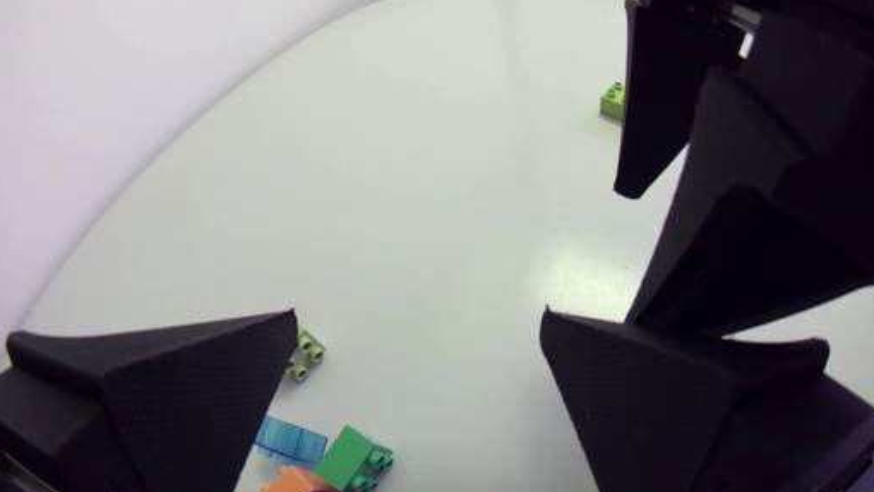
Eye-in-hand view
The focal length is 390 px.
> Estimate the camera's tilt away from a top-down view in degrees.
37
